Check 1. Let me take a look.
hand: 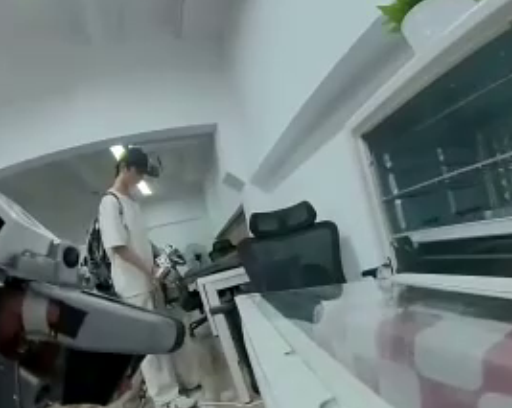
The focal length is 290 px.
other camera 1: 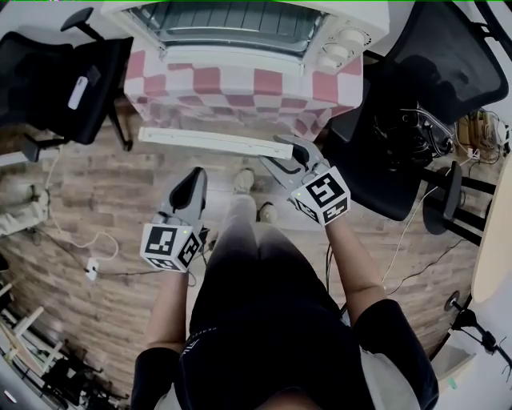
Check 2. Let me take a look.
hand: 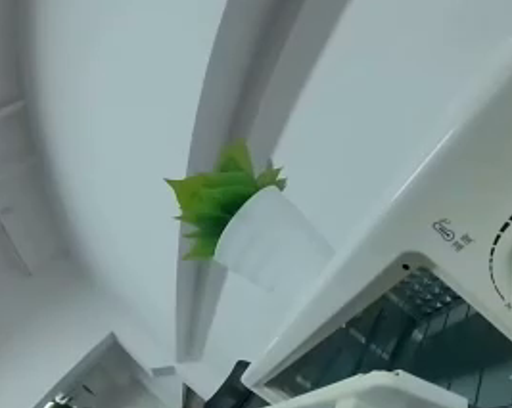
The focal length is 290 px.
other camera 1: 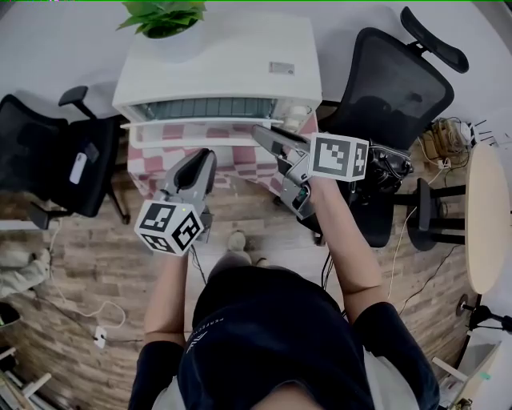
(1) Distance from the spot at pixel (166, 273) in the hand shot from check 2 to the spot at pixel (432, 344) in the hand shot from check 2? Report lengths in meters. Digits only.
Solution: 1.24
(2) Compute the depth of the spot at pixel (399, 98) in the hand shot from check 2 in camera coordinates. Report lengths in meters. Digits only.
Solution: 0.56
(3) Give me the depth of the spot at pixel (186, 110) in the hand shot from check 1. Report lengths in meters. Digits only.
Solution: 2.94
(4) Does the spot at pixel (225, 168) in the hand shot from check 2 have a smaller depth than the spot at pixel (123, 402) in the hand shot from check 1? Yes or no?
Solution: yes
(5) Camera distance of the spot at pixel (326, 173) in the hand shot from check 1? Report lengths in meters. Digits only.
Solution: 1.62
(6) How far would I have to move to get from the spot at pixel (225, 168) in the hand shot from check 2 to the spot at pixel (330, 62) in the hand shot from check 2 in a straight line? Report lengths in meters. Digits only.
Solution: 0.47
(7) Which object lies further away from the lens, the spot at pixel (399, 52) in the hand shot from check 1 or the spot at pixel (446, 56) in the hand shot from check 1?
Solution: spot at pixel (399, 52) in the hand shot from check 1
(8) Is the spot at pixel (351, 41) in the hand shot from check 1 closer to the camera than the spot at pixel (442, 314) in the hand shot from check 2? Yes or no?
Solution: no
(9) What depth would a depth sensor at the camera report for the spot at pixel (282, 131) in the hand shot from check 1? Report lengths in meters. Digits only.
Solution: 1.76
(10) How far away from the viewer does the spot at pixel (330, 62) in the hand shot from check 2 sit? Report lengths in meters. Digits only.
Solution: 0.63
